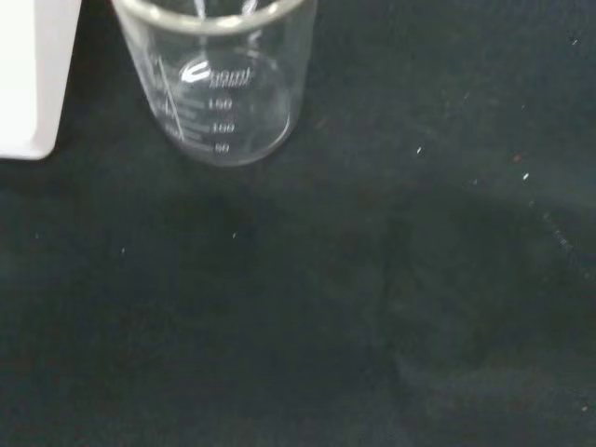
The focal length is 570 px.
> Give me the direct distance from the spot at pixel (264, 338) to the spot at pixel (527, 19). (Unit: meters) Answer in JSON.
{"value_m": 0.195}
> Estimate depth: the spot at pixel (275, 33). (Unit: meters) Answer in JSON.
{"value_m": 0.169}
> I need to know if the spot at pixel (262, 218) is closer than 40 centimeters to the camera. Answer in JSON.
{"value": true}
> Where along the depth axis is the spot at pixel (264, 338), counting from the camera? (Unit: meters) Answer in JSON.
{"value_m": 0.219}
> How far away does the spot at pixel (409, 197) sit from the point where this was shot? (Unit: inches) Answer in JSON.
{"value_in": 9.5}
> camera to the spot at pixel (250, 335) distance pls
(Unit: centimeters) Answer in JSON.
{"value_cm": 21.8}
